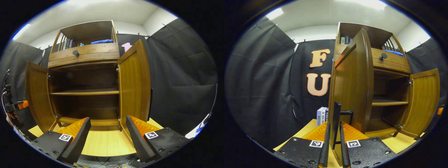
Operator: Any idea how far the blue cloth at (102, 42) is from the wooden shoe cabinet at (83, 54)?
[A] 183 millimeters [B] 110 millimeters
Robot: [A] 183 millimeters
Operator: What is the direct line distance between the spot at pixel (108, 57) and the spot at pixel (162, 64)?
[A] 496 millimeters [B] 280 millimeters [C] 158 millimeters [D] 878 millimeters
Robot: [D] 878 millimeters
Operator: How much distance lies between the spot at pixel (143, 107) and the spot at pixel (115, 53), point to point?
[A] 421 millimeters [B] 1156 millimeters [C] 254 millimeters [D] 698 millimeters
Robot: [A] 421 millimeters
